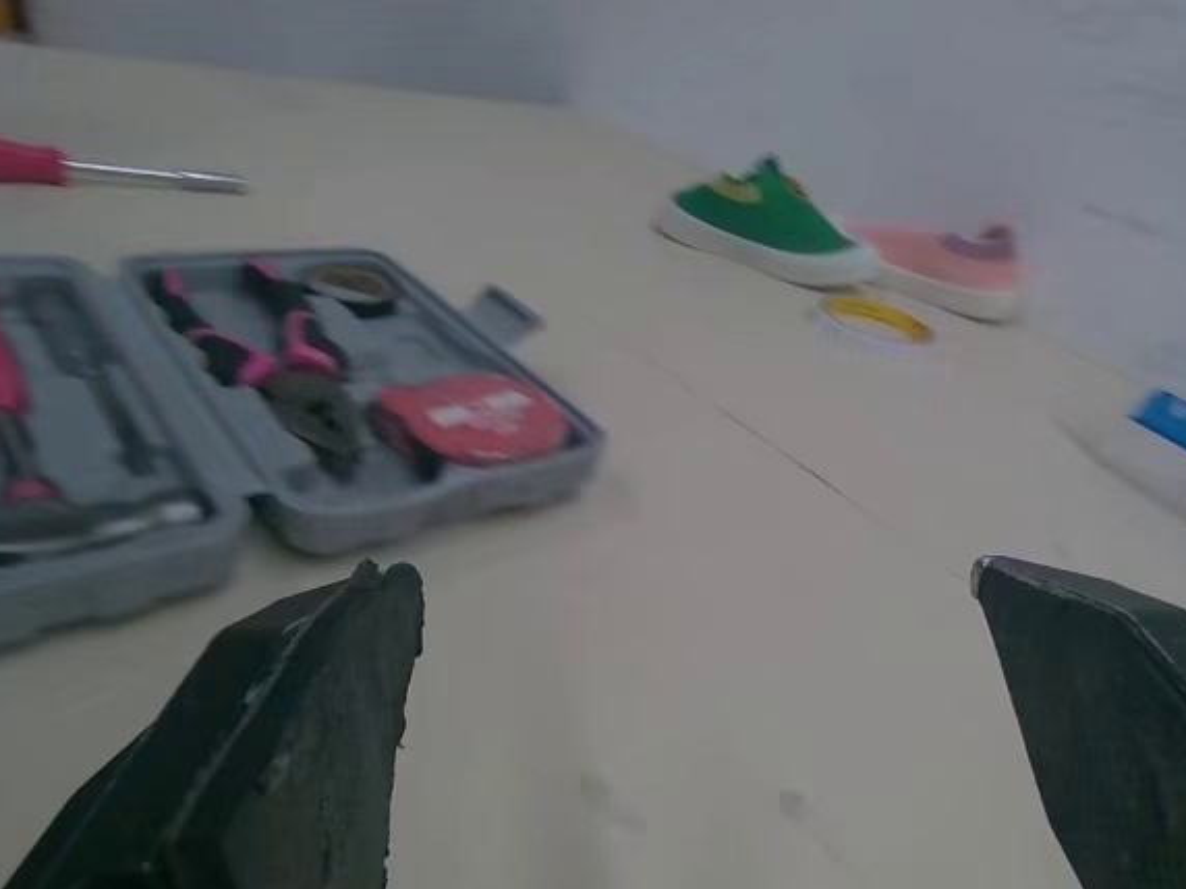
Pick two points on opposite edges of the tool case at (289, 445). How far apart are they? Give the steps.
Actual size ≈ 17.5 cm
Endpoints: (33, 452), (603, 438)
Size in pixels = √((603 − 33)² + (452 − 438)²) = 570 px
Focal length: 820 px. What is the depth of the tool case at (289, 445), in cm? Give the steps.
Depth = focal length × actual size ÷ size in pixels = 820 × 17.5 ÷ 570 = 25.2 cm
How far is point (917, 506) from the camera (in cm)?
36.0
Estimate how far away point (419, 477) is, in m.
0.28
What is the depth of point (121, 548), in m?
0.20
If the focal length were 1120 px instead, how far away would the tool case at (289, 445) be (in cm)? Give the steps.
Depth = focal length × actual size ÷ size in pixels = 1120 × 17.5 ÷ 570 = 34.4 cm
